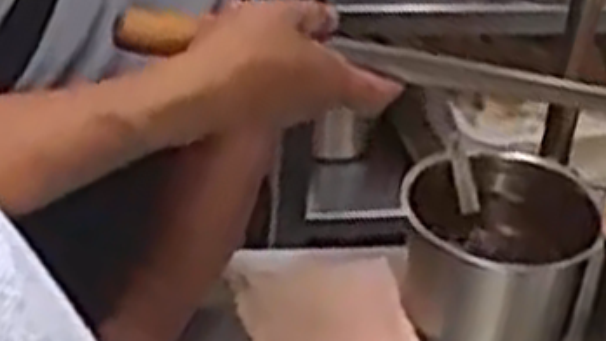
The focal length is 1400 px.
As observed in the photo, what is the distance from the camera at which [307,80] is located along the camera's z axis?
32.13 inches

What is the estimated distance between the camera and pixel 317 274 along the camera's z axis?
1.128m

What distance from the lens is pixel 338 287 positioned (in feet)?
3.649

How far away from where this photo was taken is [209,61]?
79.5 cm

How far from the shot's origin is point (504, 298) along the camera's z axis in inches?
41.15

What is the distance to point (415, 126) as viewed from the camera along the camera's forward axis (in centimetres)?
190.2

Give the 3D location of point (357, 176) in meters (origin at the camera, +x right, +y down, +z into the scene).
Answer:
(0.078, 0.009, 1.980)

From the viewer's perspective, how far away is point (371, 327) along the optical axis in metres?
1.061

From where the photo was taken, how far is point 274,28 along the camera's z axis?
79.8 centimetres

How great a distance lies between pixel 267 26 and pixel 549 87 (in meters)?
0.203

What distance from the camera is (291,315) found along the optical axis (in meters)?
1.081

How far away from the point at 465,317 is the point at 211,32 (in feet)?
1.246

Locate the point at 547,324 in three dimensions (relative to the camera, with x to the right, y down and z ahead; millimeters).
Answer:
(194, 123, 1100)

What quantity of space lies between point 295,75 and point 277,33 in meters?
0.027

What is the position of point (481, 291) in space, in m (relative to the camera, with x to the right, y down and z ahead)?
(0.136, 0.093, 1.060)

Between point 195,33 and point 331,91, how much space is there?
0.085 meters

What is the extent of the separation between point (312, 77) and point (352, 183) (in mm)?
1177
